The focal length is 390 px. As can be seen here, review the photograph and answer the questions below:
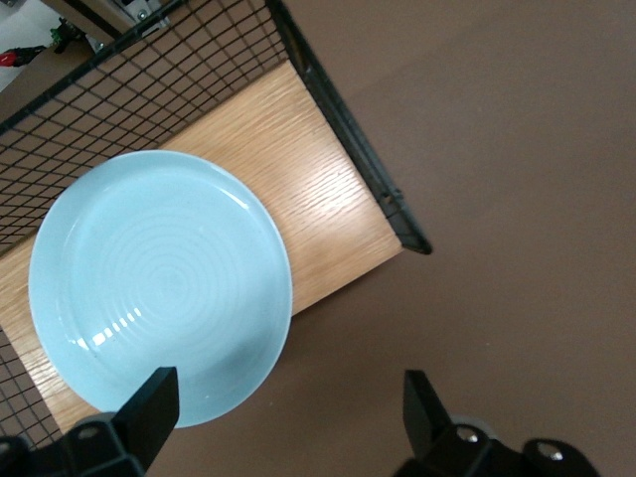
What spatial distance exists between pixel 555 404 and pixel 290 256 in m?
0.34

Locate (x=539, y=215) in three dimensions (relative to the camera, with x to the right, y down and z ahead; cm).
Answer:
(22.7, -2.6, 39.7)

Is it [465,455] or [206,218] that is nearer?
[465,455]

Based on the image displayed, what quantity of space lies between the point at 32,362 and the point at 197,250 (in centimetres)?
15.4

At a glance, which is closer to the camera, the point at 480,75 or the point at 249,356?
the point at 249,356

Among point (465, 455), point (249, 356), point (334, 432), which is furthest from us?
point (334, 432)

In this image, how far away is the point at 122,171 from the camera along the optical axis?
0.25m

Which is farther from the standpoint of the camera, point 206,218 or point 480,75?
point 480,75

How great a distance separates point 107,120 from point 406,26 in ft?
1.16

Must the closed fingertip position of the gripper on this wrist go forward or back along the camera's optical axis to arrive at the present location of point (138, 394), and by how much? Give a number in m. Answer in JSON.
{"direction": "back", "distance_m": 0.037}

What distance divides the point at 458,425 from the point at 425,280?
0.31 m

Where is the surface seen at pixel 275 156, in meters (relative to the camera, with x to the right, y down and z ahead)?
(-0.030, -0.056, 0.260)

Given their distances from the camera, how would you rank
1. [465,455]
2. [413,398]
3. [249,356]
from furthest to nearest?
[249,356] > [413,398] > [465,455]

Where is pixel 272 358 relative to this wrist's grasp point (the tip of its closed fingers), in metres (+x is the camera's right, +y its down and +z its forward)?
(-0.020, 0.015, 0.080)

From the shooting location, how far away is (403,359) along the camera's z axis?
0.42 metres

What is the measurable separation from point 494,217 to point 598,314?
5.74 inches

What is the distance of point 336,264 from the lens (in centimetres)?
25.9

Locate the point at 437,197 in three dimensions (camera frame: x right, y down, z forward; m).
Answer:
(0.124, -0.045, 0.408)

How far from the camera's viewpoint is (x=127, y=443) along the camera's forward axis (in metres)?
0.11

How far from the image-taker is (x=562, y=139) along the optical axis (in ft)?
1.28

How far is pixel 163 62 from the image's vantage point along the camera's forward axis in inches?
17.14

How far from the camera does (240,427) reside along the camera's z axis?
0.44 m

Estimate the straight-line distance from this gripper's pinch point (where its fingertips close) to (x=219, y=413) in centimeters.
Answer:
11.1

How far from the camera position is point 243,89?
261 mm

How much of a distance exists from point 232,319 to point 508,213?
0.30m

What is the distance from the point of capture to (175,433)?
0.45 meters

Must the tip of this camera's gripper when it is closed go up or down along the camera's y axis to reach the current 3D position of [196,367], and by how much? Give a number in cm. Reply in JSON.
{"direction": "down", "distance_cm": 2.8}
